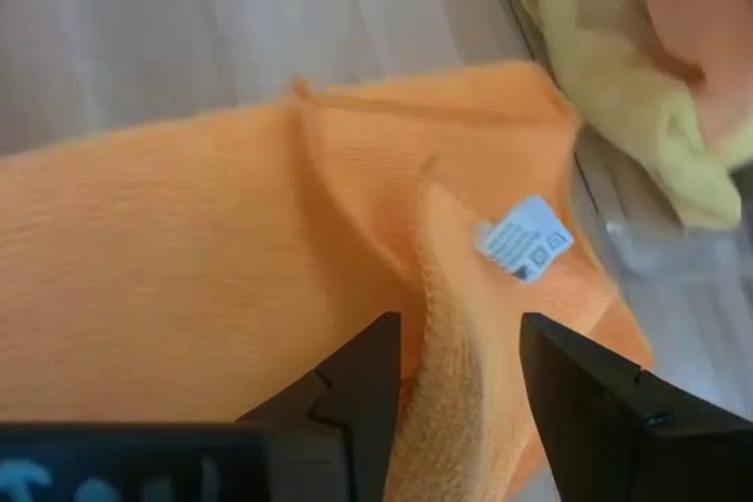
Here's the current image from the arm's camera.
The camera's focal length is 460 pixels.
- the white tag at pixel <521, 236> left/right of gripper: Right.
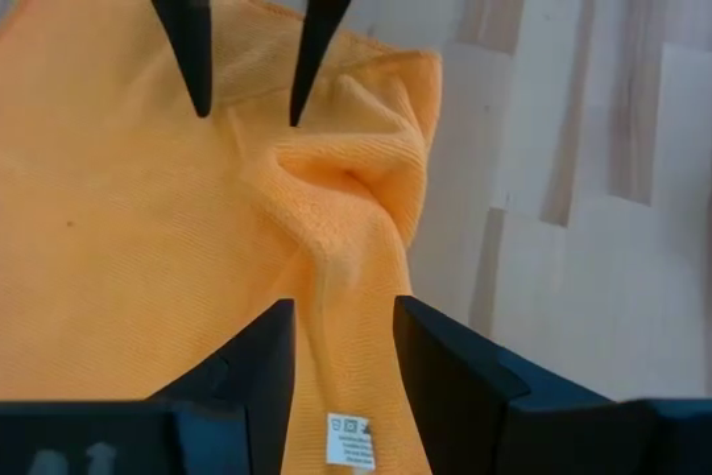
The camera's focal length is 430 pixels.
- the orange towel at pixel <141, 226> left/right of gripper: Left.
